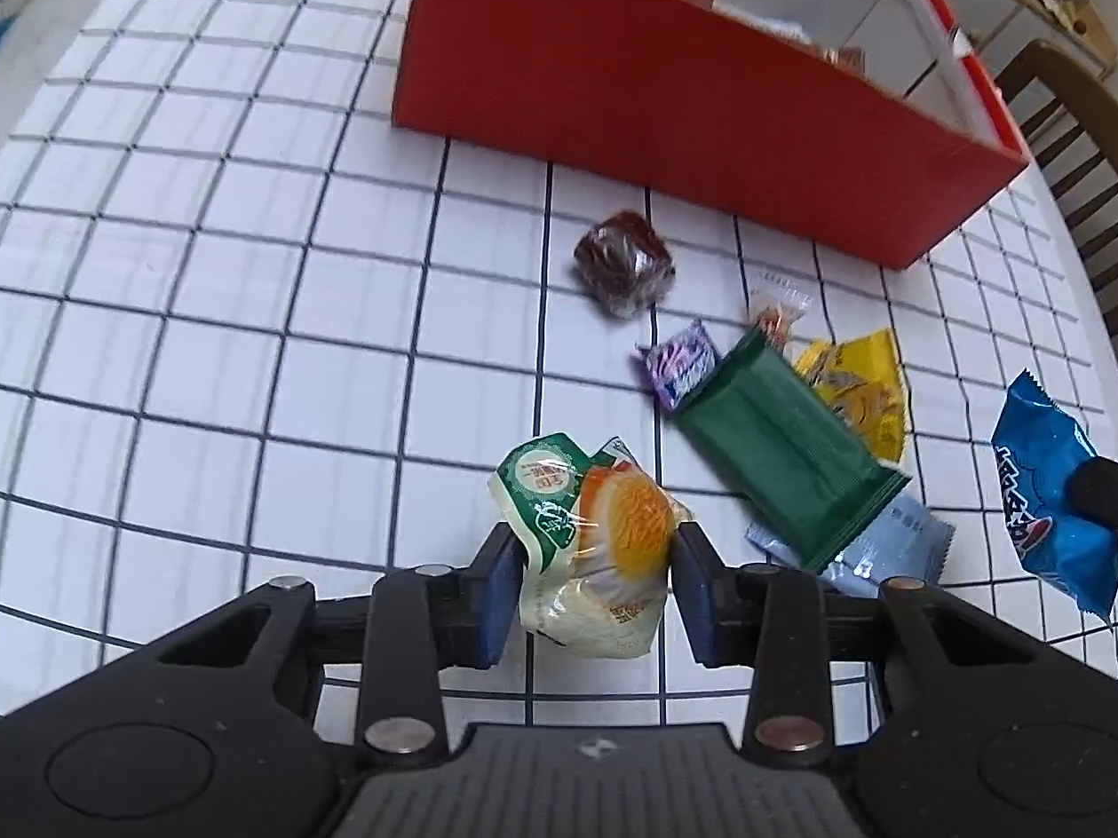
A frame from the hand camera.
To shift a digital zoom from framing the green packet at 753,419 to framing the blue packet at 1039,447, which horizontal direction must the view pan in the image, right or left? Right
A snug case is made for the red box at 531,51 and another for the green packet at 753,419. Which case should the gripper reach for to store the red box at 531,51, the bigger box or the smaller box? The bigger box
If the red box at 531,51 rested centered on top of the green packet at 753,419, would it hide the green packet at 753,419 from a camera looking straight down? Yes
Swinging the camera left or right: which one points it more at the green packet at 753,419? Right
